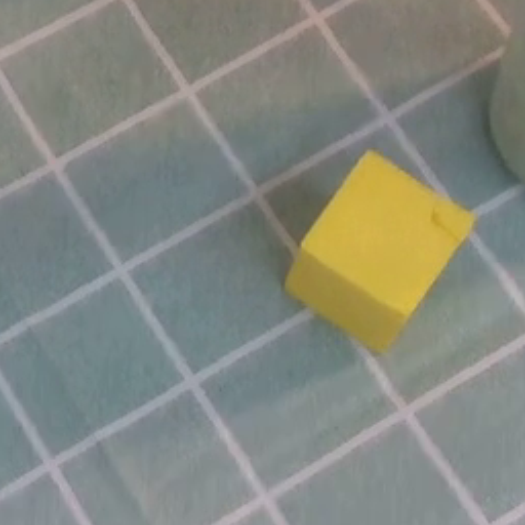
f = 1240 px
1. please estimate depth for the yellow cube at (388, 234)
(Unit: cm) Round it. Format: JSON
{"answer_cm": 34}
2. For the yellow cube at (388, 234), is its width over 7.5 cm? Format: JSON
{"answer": false}
